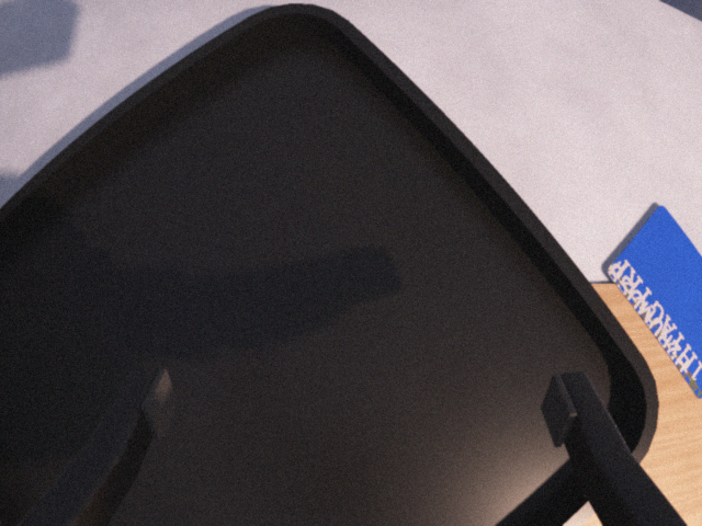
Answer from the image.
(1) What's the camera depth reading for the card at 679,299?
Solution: Approximately 18.3cm.
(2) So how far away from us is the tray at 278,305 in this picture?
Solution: Approximately 18.0cm.
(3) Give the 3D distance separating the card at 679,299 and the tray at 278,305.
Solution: Approximately 18.8cm.
